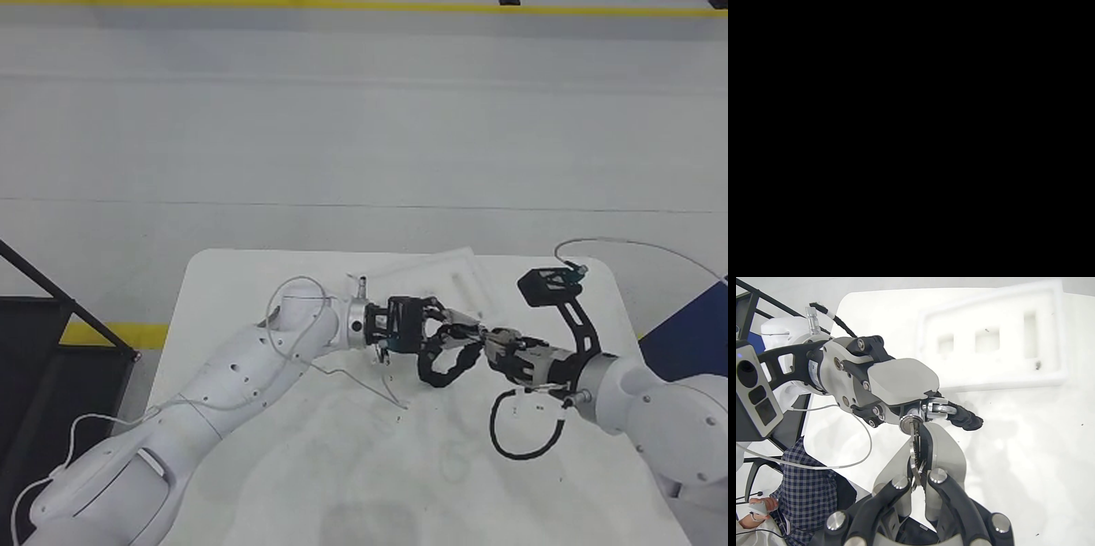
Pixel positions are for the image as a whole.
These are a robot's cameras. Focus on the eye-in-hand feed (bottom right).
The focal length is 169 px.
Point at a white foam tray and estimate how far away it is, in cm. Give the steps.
Pixel: (993, 336)
Endpoints: (917, 342), (1065, 332)
Size in pixels = sqrt((1065 - 917)**2 + (342 - 332)**2) = 148 px
Actual size ~ 30.9 cm
Depth = focal length * actual size / size in pixels = 169 * 30.9 / 148 = 35.3 cm
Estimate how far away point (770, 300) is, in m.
0.670
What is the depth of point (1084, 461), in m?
0.298
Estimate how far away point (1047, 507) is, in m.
0.320
